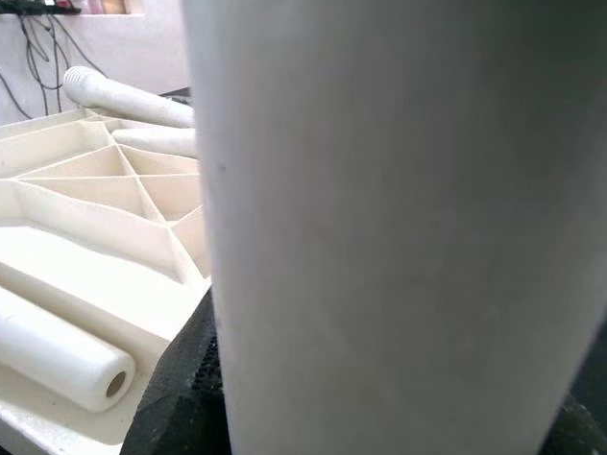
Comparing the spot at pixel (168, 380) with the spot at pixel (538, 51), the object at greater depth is the spot at pixel (168, 380).
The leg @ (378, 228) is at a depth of 48 mm.
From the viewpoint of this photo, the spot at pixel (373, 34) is 41 mm away.
